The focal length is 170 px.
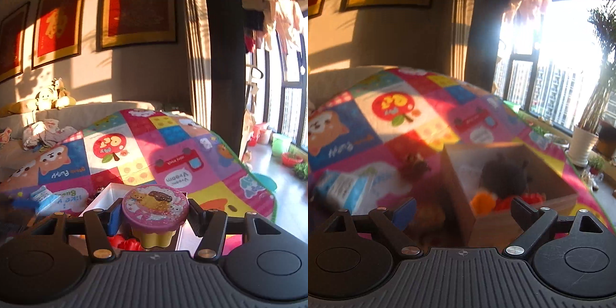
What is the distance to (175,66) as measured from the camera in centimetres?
134.7

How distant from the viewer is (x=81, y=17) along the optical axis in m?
1.26

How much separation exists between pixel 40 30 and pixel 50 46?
12.90 inches

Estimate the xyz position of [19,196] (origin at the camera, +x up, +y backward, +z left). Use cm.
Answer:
(-13.6, -44.7, 44.4)

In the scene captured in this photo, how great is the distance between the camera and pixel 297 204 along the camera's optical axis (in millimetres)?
1207

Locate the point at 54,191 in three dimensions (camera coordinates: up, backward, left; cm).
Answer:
(-12.0, -49.8, 32.3)

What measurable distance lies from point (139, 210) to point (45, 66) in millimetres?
2083

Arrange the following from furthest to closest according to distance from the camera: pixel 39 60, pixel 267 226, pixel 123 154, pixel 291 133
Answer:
pixel 291 133 → pixel 39 60 → pixel 123 154 → pixel 267 226

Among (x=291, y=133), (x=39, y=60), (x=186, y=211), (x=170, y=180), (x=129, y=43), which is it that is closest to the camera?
(x=186, y=211)

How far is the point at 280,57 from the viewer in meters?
2.16

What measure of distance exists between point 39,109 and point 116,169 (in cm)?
149.4

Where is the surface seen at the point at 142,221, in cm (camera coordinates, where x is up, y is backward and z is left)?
(-4.2, -10.4, 0.7)

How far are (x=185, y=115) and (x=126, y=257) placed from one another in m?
1.06

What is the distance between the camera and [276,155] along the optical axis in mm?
2211

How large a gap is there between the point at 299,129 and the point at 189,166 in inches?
103.36

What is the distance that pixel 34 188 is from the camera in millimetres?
485

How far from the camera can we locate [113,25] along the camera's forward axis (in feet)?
4.18

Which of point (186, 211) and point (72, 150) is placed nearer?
point (186, 211)

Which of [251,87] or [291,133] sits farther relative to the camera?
[291,133]

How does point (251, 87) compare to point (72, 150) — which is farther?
point (251, 87)

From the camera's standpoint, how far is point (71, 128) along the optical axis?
1255 mm

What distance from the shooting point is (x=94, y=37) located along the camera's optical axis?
1.34 m

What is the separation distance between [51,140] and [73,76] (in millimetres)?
761
